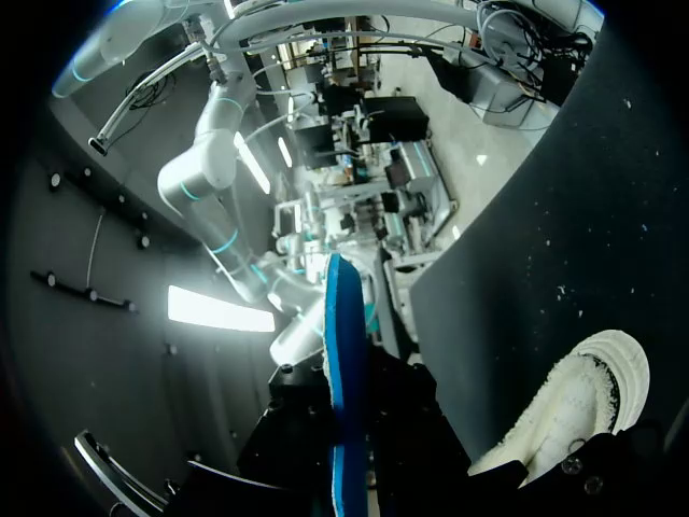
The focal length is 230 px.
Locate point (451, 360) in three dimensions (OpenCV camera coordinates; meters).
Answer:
(0.189, 0.178, 0.370)

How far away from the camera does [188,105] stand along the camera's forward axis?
6.939ft

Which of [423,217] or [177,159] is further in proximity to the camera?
[423,217]

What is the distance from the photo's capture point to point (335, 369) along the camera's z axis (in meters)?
0.076

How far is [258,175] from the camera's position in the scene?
3.765m

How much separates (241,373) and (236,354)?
334mm

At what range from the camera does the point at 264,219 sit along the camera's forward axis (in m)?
4.649

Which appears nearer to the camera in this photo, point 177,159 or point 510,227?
point 510,227

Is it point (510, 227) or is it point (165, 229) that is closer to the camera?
point (510, 227)

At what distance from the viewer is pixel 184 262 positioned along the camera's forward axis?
7.597 ft

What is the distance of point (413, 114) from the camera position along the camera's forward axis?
1.647 metres

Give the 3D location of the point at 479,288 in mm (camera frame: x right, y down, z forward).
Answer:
(161, 29, 252)

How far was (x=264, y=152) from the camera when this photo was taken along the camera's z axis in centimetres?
458.3

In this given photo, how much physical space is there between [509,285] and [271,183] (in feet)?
18.237

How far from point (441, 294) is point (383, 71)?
3.243 m

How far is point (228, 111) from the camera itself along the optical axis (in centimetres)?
41.7

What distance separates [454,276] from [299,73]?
5.208 metres
